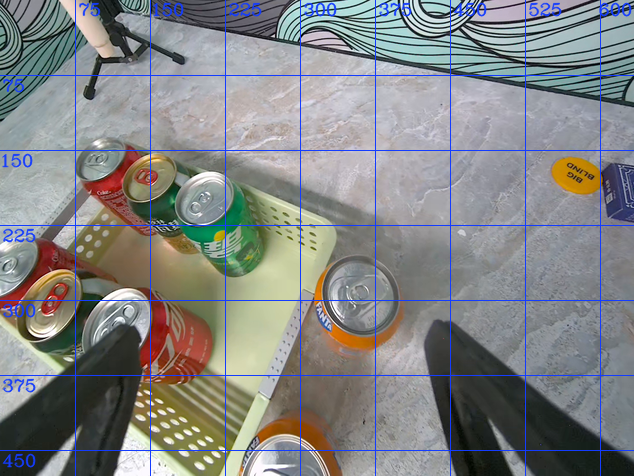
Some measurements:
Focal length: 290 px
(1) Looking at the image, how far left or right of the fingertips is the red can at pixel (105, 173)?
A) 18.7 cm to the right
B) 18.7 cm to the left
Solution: B)
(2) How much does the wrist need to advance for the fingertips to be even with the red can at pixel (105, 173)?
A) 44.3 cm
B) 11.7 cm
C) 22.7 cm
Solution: C)
